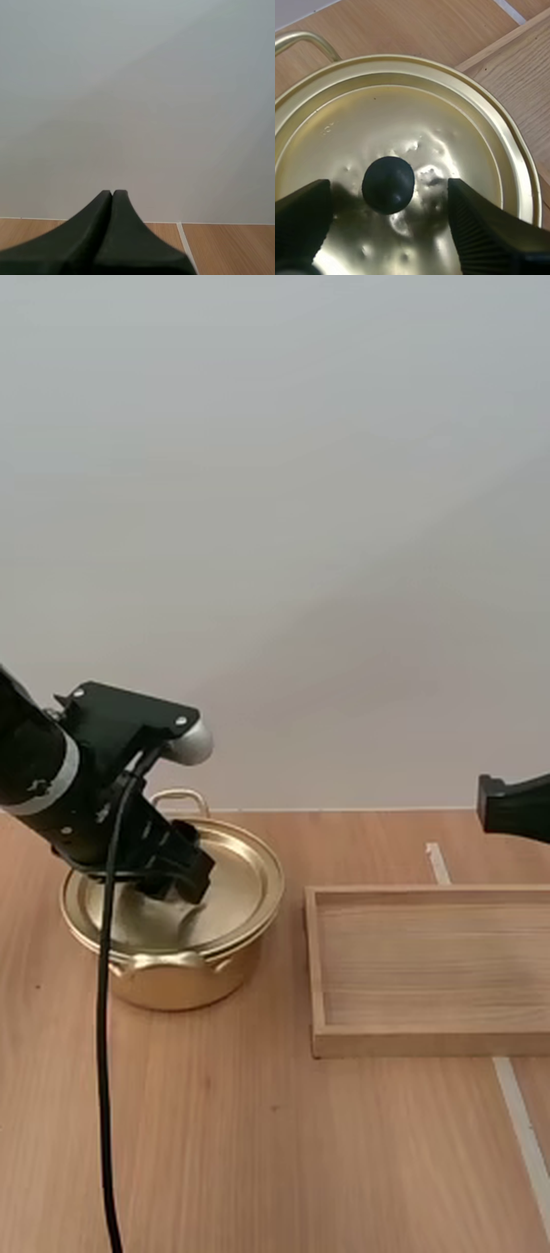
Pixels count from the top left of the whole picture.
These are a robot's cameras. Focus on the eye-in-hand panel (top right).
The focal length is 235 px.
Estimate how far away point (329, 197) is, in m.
0.121
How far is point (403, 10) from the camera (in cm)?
26.1
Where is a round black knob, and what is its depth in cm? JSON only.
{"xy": [388, 181], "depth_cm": 10.3}
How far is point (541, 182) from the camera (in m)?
0.195
